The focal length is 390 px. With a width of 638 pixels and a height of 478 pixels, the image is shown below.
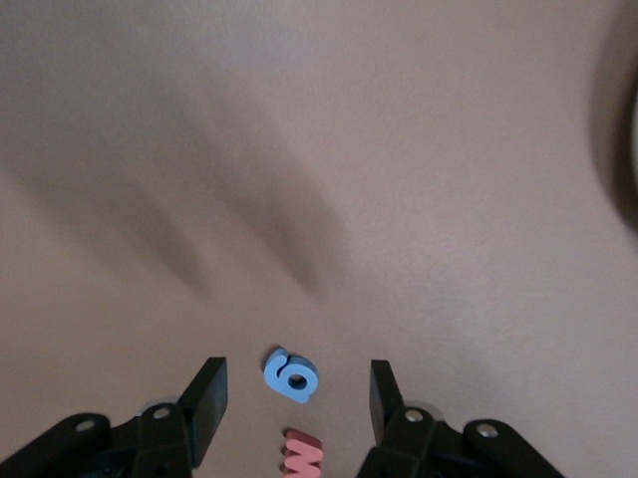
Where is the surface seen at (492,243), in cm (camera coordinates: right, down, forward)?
(9.6, 0.0, 21.6)

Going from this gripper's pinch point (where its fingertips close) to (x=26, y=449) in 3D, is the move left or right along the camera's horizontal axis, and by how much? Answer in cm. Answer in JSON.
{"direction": "left", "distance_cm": 6.3}

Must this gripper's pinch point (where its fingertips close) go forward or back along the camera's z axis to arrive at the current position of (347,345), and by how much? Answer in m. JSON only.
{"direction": "forward", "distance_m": 0.066}

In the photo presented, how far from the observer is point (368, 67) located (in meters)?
0.192

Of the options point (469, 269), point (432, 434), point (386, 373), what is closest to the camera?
point (432, 434)

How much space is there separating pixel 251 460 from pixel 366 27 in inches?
10.37

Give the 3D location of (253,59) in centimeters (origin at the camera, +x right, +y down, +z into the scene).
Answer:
(-3.4, -9.1, 19.0)

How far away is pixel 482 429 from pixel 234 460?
198 millimetres

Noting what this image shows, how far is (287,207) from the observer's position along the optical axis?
20.9cm

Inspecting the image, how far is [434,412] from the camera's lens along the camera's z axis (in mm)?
243

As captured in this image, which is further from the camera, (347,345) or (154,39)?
(347,345)

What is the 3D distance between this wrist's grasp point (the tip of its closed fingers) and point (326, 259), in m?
0.075

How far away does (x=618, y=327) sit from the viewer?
0.232m

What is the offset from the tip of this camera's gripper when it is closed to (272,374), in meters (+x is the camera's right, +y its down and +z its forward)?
(-0.019, 0.015, 0.061)

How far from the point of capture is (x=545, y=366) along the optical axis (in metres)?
0.237

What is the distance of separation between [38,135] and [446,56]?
21.1cm

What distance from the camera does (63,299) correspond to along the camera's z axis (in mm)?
219

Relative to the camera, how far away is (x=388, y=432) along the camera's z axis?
4.15 inches

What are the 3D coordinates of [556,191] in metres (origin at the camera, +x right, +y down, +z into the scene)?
(0.128, -0.028, 0.210)

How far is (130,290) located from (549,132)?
0.802ft

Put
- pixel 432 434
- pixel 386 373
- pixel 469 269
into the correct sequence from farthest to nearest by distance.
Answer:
1. pixel 469 269
2. pixel 386 373
3. pixel 432 434

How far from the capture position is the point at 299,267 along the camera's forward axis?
0.712 ft

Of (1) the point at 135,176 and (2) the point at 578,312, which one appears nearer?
(1) the point at 135,176

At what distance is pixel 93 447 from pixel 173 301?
4.90 inches

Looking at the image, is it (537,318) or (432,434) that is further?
(537,318)

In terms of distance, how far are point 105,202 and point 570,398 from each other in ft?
0.991

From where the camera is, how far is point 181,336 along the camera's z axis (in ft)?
0.741
